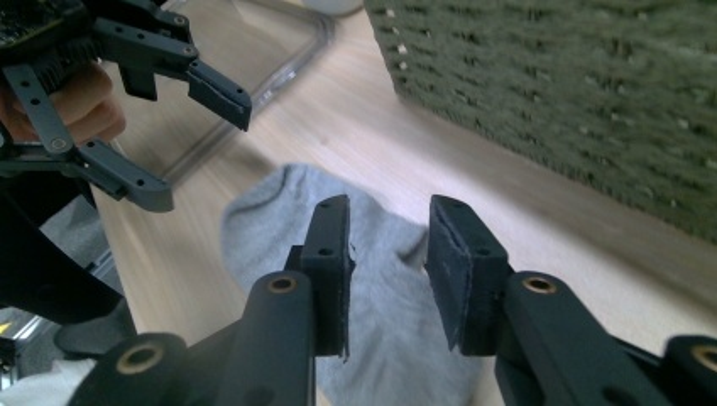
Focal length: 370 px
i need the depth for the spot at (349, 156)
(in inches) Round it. It's roughly 8 inches from the lens.
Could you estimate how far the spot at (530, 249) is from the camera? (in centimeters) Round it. Maybe 15 centimeters.
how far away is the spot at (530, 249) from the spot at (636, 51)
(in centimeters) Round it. Approximately 8 centimeters.
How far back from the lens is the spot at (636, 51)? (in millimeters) Approximately 98 millimeters.
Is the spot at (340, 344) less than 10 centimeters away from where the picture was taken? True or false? true
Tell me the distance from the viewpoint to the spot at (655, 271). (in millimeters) Roughly 127 millimeters.
